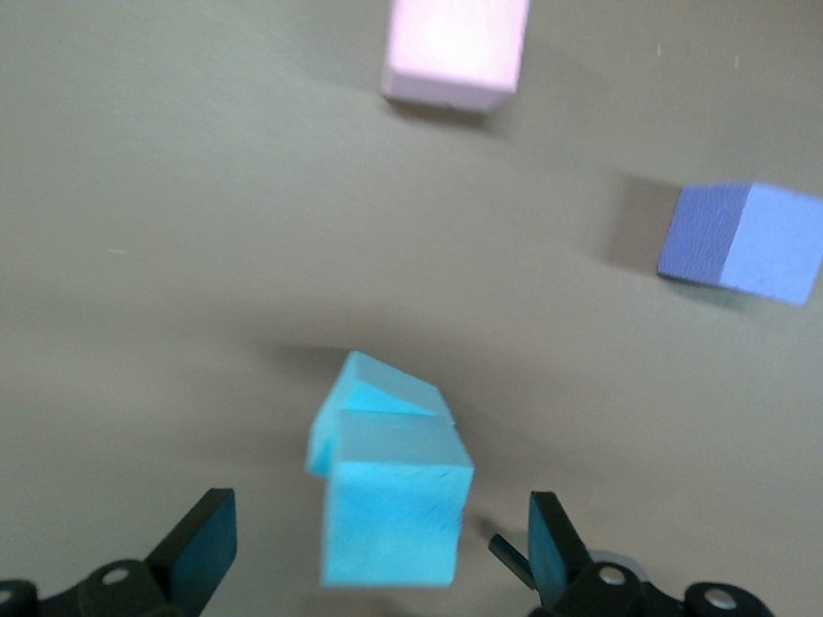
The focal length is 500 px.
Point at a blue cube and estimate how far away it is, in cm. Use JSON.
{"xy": [747, 237], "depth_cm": 27.5}
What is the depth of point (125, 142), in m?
0.281
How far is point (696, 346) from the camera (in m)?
0.360
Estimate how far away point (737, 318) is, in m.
0.360
